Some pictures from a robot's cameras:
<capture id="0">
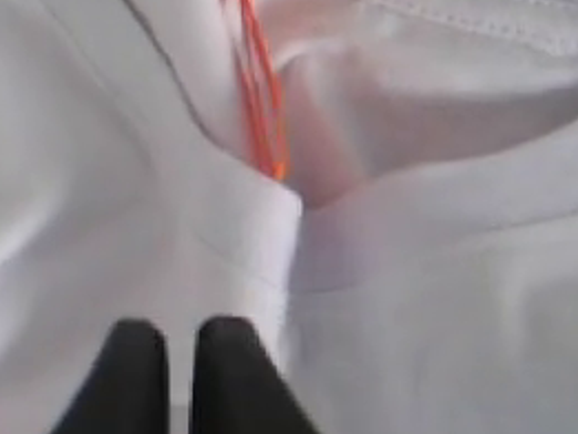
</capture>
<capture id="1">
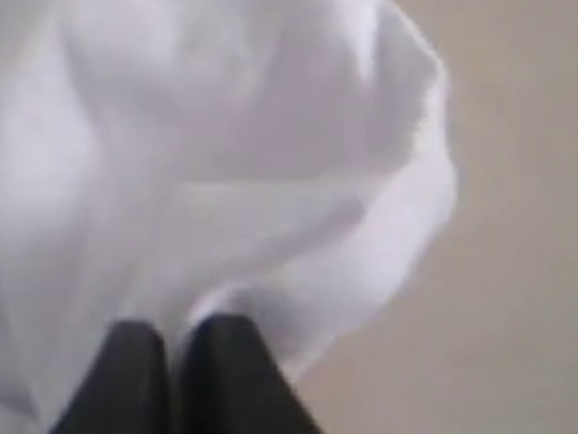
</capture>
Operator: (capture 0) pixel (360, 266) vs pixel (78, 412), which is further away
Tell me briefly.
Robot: I think pixel (360, 266).
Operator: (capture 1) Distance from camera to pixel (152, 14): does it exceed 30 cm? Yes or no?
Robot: no
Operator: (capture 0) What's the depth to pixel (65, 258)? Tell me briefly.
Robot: I'd estimate 23 cm.
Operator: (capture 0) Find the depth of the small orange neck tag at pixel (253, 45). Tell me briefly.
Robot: It's 22 cm away.
